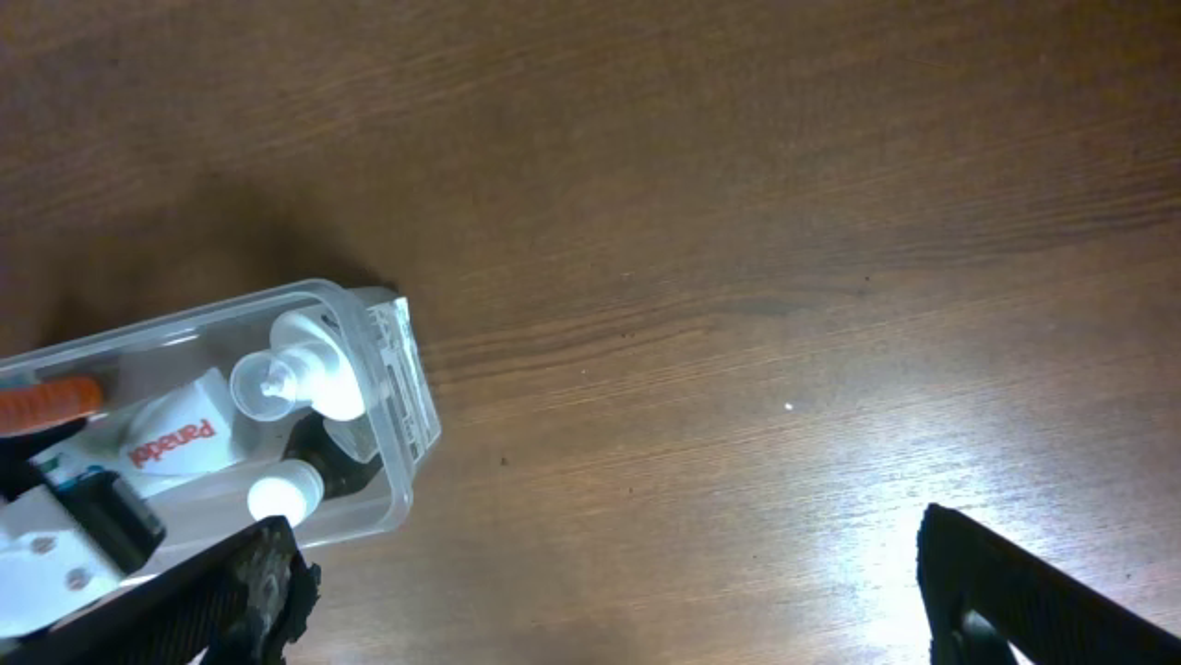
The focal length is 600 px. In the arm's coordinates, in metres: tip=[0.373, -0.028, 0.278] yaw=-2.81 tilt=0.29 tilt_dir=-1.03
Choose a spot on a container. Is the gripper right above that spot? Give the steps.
Container: at (144, 359)
Spot straight below the gripper: (616, 320)
Gap right in the image ≈ -0.323 m
Gap up in the image ≈ -0.031 m
Image right, in the arm's axes = (cos(yaw), sin(yaw)) = (cos(-2.81), sin(-2.81)) = (-0.946, -0.326)
Image up, in the arm's axes = (-sin(yaw), cos(yaw)) = (0.326, -0.946)
Move = gap right * image right + gap up * image up = -0.323 * (-0.946, -0.326) + (-0.031) * (0.326, -0.946) = (0.295, 0.135) m
Goal = tip + move = (0.373, -0.028) + (0.295, 0.135) = (0.668, 0.107) m
Distance to move = sqrt(0.295^2 + 0.135^2) = 0.324 m
Lined up (within 0.02 m)? 0.324 >= 0.02, so no
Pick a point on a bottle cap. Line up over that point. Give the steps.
Bottle cap: at (285, 495)
Spot straight below the gripper: (616, 320)
Gap right in the image ≈ -0.157 m
Gap up in the image ≈ -0.073 m
Image right, in the arm's axes = (cos(yaw), sin(yaw)) = (cos(-2.81), sin(-2.81)) = (-0.946, -0.326)
Image up, in the arm's axes = (-sin(yaw), cos(yaw)) = (0.326, -0.946)
Move = gap right * image right + gap up * image up = -0.157 * (-0.946, -0.326) + (-0.073) * (0.326, -0.946) = (0.125, 0.120) m
Goal = tip + move = (0.373, -0.028) + (0.125, 0.120) = (0.498, 0.092) m
Distance to move = sqrt(0.125^2 + 0.120^2) = 0.173 m
Lined up to begin with (within 0.02 m)? 0.173 >= 0.02, so no
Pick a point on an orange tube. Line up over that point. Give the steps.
Orange tube: at (43, 405)
Spot straight below the gripper: (616, 320)
Gap right in the image ≈ -0.355 m
Gap up in the image ≈ -0.052 m
Image right, in the arm's axes = (cos(yaw), sin(yaw)) = (cos(-2.81), sin(-2.81)) = (-0.946, -0.326)
Image up, in the arm's axes = (-sin(yaw), cos(yaw)) = (0.326, -0.946)
Move = gap right * image right + gap up * image up = -0.355 * (-0.946, -0.326) + (-0.052) * (0.326, -0.946) = (0.319, 0.165) m
Goal = tip + move = (0.373, -0.028) + (0.319, 0.165) = (0.692, 0.137) m
Distance to move = sqrt(0.319^2 + 0.165^2) = 0.359 m
Lined up to begin with (within 0.02 m)? 0.359 >= 0.02, so no
